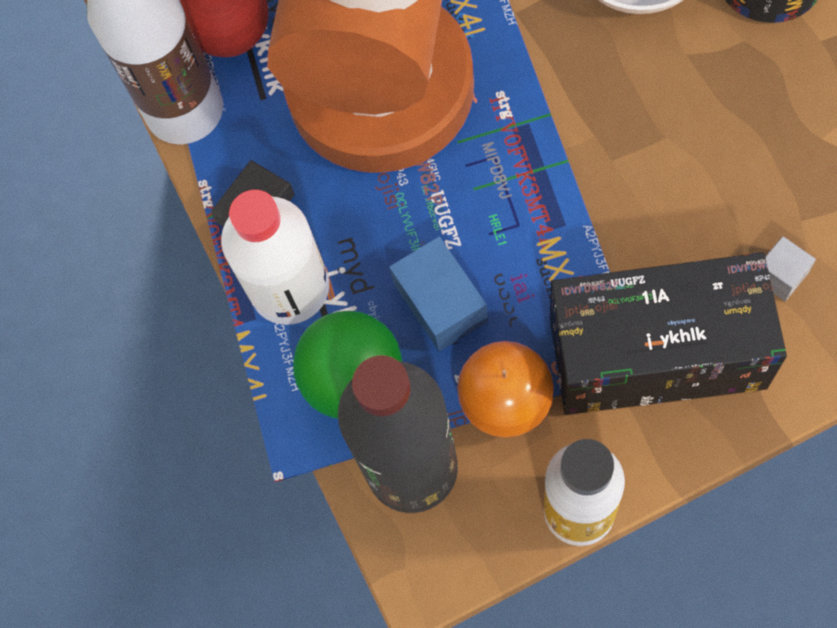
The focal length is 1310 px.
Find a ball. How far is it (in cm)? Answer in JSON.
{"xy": [337, 356], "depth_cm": 83.0}
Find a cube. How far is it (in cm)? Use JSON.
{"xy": [787, 267], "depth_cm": 87.6}
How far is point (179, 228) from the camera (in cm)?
171.8
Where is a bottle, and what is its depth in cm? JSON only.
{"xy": [399, 433], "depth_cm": 71.8}
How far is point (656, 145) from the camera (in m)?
0.944
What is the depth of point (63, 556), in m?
1.581
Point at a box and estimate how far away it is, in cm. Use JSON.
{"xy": [665, 334], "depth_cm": 81.5}
